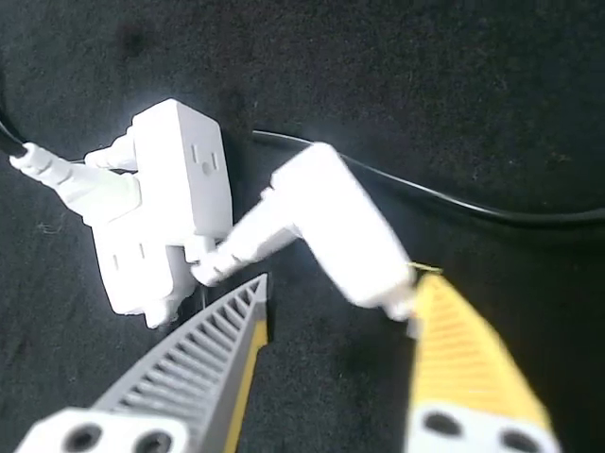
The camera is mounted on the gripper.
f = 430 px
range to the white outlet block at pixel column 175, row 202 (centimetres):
14.9
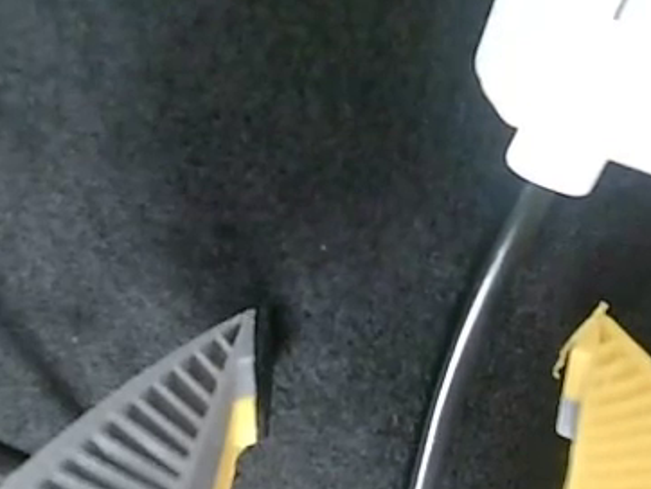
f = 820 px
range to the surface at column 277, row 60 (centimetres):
11.0
